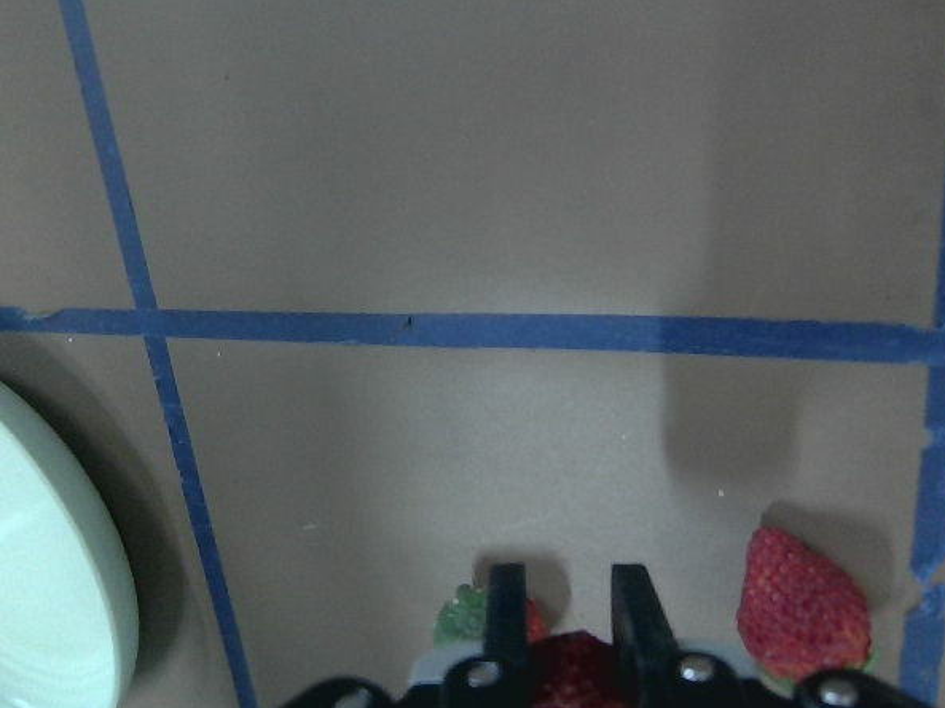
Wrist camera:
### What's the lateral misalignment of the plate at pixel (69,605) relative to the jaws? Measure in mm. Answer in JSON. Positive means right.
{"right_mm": -202}

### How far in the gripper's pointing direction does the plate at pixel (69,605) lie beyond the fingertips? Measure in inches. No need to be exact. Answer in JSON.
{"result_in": 6}

